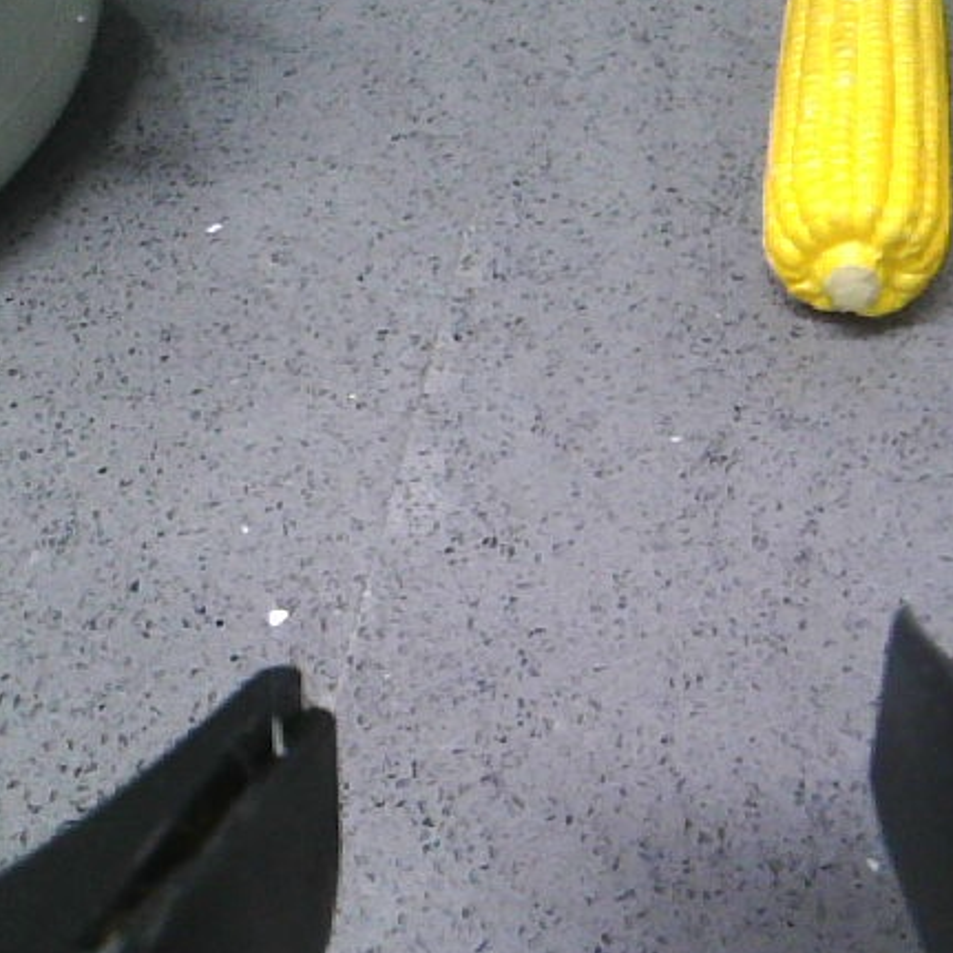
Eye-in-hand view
what's the in-plane offset to the corn from the tool tip's line
Reply in plain English.
The offset is 0.069 meters to the right and 0.042 meters up.
How far is the corn beyond where the jaws currently end, along the gripper axis? Reply in plain English.
0.191 meters in the pointing direction.
